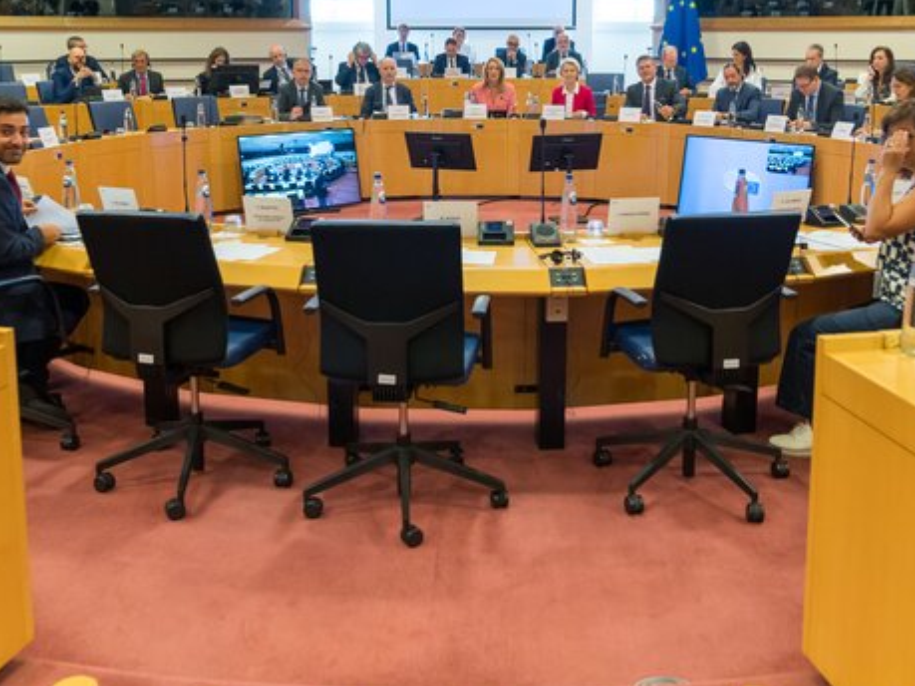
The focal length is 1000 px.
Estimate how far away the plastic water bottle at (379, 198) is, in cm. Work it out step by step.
Opposite edges: (378, 172), (378, 219)
Physical size ≈ 23.4 cm
Apparent size = 219 - 172 = 47 px
Depth = focal length * physical size / apparent size = 1000 * 23.4 / 47 = 497.9 cm
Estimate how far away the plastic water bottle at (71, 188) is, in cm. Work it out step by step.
Opposite edges: (65, 159), (72, 210)
Physical size ≈ 27.3 cm
Apparent size = sqrt((72 - 65)^2 + (210 - 159)^2) = 51 px
Depth = focal length * physical size / apparent size = 1000 * 27.3 / 51 = 535.3 cm
